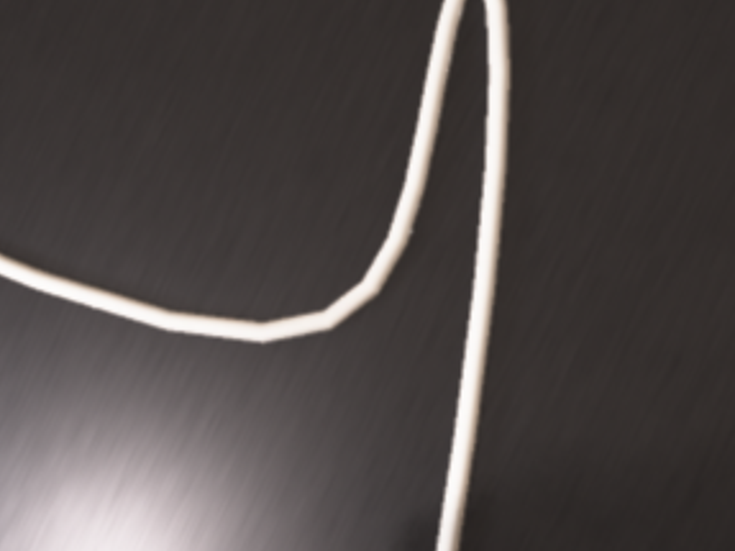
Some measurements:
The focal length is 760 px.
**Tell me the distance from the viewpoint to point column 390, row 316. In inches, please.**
9.1 inches

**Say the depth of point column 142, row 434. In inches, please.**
8.9 inches

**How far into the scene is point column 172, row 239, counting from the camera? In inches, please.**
9.4 inches

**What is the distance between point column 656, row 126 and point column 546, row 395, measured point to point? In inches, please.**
3.3 inches

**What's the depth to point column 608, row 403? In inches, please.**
8.8 inches

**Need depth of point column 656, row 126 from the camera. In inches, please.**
9.5 inches

